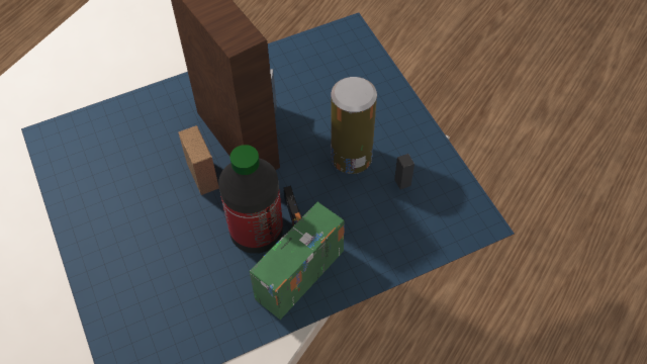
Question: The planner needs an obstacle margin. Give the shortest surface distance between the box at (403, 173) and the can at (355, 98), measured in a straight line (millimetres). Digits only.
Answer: 37

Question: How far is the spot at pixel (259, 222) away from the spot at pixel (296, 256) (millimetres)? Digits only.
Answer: 62

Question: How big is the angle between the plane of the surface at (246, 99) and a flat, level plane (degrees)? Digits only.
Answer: 90

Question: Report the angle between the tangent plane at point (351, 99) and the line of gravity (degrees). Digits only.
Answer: 90

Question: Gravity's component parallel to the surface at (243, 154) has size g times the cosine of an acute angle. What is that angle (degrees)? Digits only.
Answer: 90

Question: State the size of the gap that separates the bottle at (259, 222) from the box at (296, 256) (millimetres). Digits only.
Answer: 29

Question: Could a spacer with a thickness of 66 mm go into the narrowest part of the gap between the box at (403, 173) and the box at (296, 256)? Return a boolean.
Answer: True

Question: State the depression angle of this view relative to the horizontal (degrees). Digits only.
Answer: 56

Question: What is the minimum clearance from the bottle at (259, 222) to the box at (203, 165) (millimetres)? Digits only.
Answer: 46

